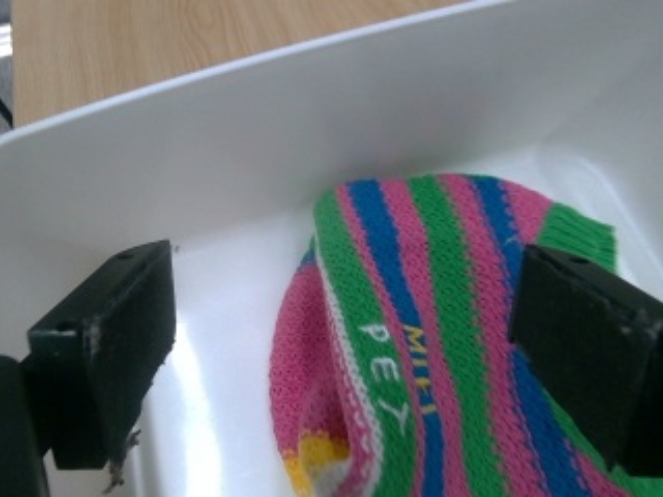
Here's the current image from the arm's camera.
Which one is deeper in the image, the sock @ (423, 311) or the spot at (661, 210)? Answer in a sentence. Of the spot at (661, 210) and the sock @ (423, 311), the one farther from the camera is the spot at (661, 210).
Which one is deeper in the image, the spot at (119, 322) or the spot at (154, 42)? Answer in a sentence. Of the spot at (154, 42) and the spot at (119, 322), the one farther from the camera is the spot at (154, 42).
Which one is deeper in the image, the spot at (475, 369) or the spot at (13, 42)? Answer in a sentence. Of the spot at (13, 42) and the spot at (475, 369), the one farther from the camera is the spot at (13, 42).
What's the 3D distance the spot at (119, 322) to the sock @ (423, 311)? Answer in a sentence. The straight-line distance between the spot at (119, 322) and the sock @ (423, 311) is 12.5 centimeters.
Please compute the straight-line distance between the spot at (52, 268) and the spot at (475, 369). Answer in a sentence. As the crow flies, the spot at (52, 268) to the spot at (475, 369) is 17.1 centimeters.
How far apart, point to point, are the spot at (154, 42) and the spot at (13, 42)? Answer in a sentence. A string stretched from the spot at (154, 42) to the spot at (13, 42) would measure 9.3 centimeters.
